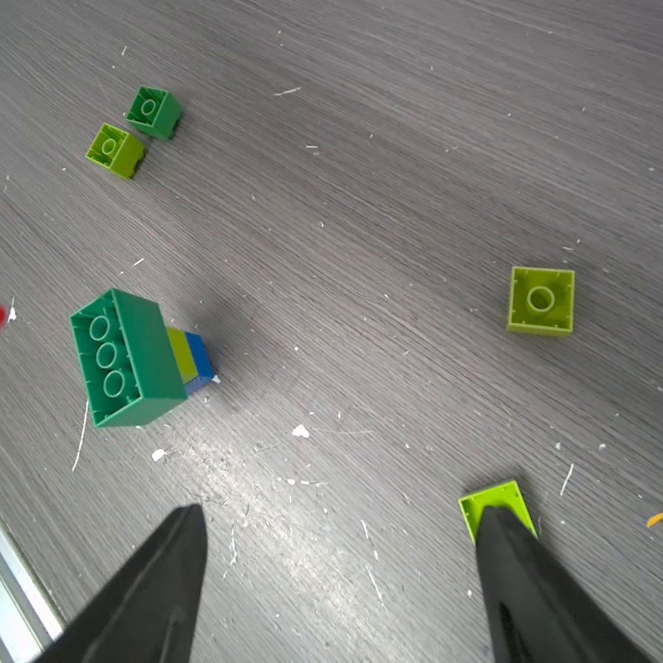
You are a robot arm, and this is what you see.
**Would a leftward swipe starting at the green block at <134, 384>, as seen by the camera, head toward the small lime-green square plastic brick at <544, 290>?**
No

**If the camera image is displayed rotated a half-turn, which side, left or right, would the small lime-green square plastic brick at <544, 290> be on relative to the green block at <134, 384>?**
Left

